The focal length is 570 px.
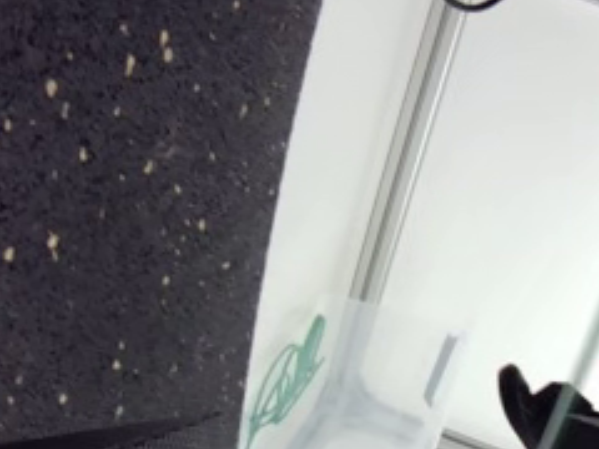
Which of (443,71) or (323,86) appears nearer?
(323,86)

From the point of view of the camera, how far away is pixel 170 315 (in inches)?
11.91

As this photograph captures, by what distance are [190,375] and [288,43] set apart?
0.211m

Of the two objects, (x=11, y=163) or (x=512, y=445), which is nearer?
(x=11, y=163)

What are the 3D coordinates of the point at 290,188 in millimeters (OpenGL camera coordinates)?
(-7, 28, -442)

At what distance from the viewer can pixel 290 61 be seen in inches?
12.79

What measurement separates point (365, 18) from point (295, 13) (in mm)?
163

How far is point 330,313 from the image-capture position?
64.8 cm

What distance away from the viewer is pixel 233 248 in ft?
1.142

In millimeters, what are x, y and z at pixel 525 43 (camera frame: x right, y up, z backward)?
(266, 228, -630)

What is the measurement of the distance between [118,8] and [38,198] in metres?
0.070

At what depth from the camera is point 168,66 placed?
0.224 m

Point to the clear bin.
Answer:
(360, 370)

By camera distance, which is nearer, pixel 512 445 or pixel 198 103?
pixel 198 103

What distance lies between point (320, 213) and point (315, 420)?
0.248 m

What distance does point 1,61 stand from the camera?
0.477 feet

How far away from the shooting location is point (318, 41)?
381 millimetres

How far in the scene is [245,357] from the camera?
0.437 m
